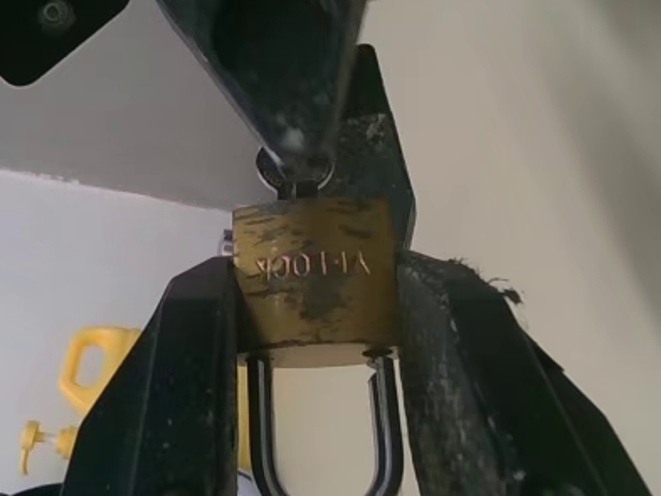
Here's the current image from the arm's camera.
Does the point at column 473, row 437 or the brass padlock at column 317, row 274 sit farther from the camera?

the brass padlock at column 317, row 274

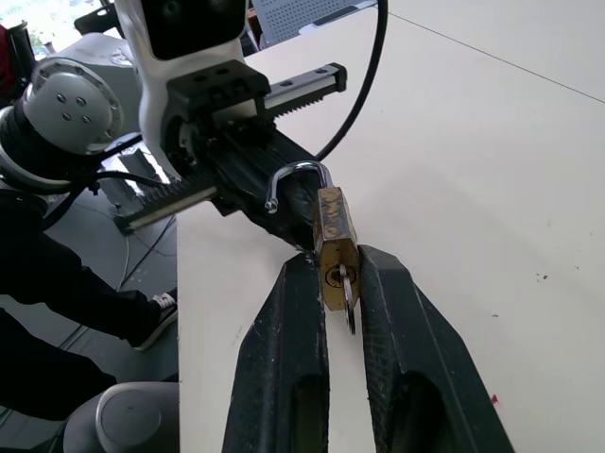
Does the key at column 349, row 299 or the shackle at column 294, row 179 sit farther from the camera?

the shackle

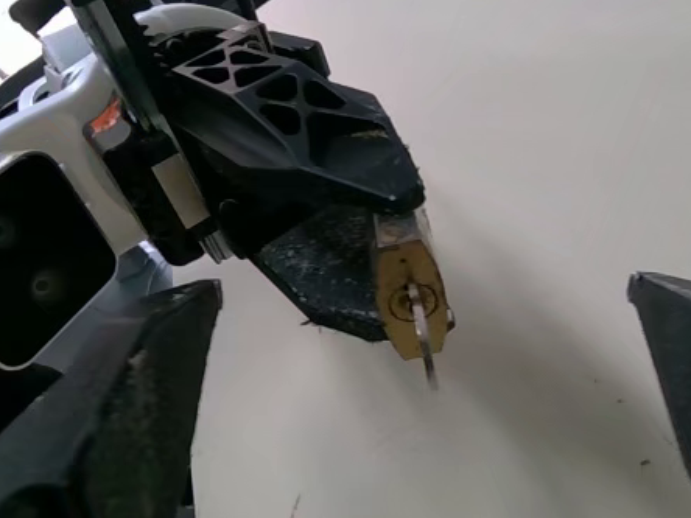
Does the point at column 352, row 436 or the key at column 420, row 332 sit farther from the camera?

the point at column 352, row 436

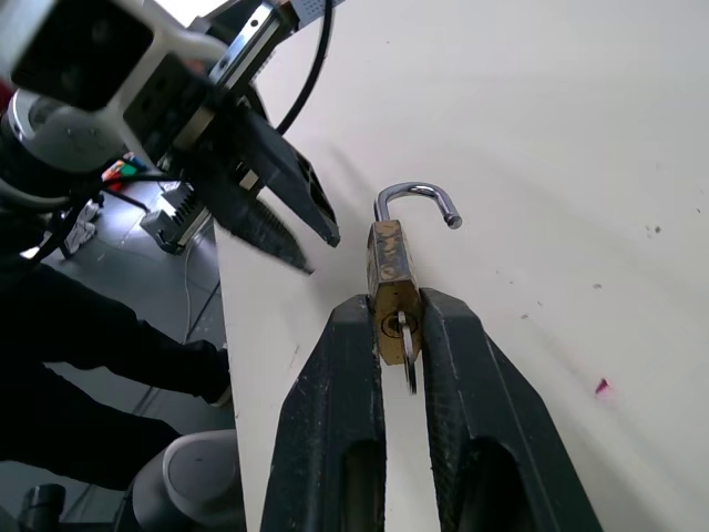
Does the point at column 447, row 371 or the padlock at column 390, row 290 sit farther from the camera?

the padlock at column 390, row 290

